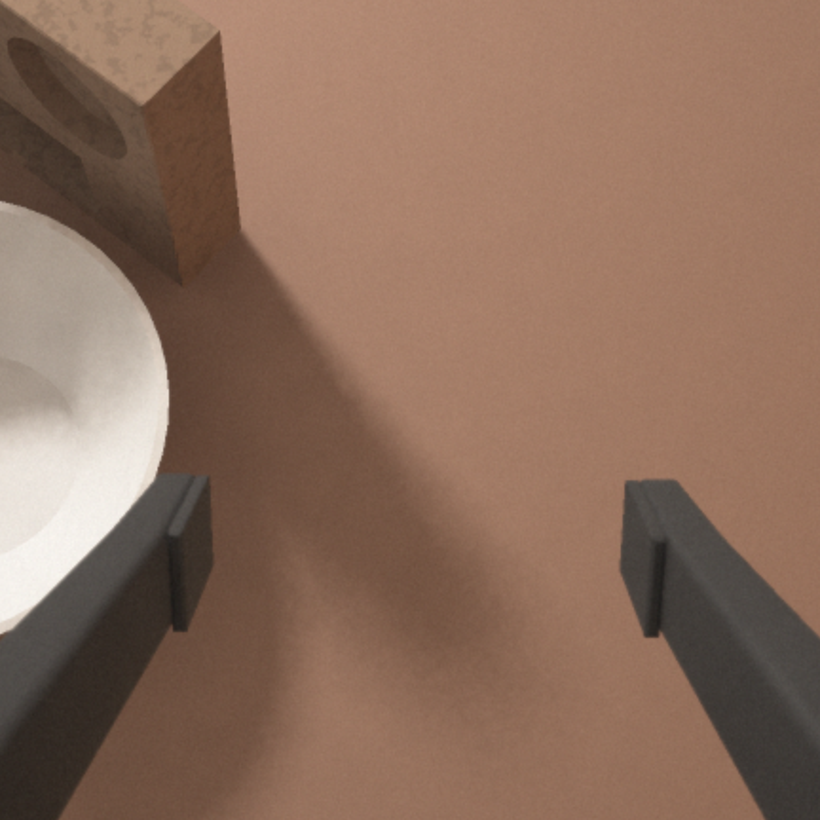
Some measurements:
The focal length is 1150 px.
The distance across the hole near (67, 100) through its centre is 1.5 inches.
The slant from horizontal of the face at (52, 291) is 57°.
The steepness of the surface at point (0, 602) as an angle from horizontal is 59°.
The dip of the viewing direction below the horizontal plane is 72°.
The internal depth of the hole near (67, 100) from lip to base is 0.3 inches.
